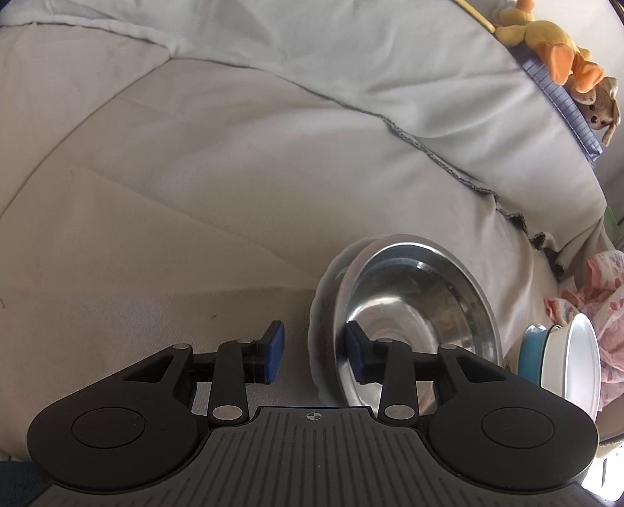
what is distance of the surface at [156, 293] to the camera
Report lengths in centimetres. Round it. 18 centimetres.
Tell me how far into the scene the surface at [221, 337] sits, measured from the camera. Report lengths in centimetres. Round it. 19 centimetres.
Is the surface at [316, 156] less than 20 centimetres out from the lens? No.
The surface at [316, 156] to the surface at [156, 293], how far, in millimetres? 228 millimetres.
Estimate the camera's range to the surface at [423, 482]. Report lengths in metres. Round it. 0.04 metres.
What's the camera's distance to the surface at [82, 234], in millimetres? 174 millimetres.
